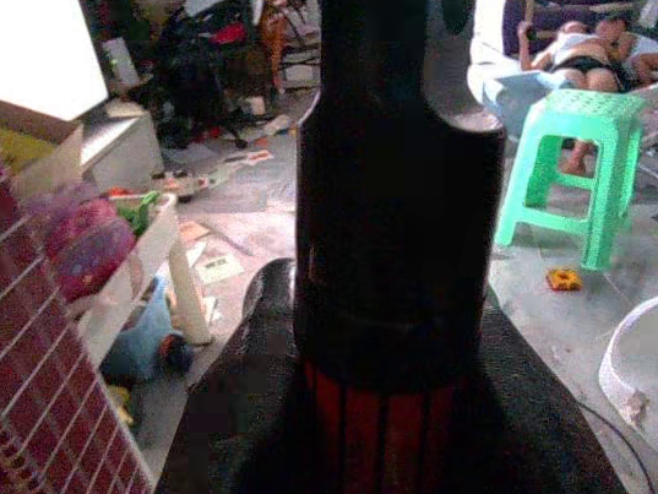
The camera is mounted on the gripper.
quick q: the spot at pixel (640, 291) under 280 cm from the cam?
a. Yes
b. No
a
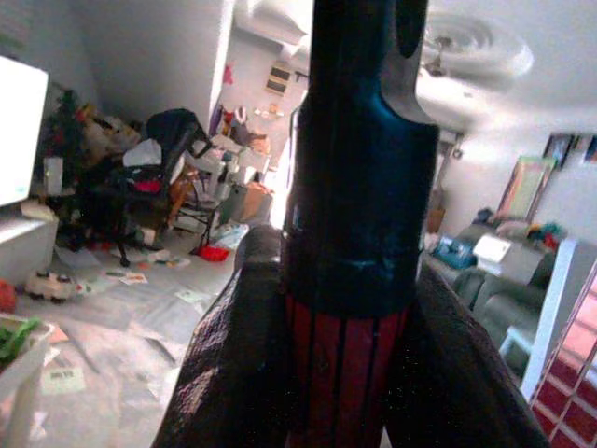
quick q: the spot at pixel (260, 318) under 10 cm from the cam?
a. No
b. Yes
b
